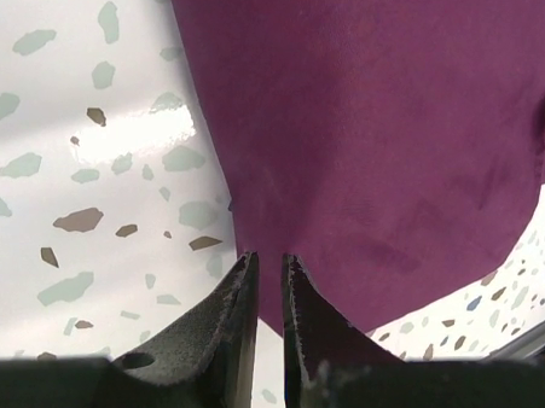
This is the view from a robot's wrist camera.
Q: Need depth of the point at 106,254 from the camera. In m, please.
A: 0.237
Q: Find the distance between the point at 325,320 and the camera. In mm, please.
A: 93
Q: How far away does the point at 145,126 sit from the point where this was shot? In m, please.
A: 0.218
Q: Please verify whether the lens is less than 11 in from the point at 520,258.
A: Nope.
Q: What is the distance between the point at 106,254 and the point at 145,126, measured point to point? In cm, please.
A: 6.7
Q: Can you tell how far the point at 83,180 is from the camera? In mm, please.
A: 217
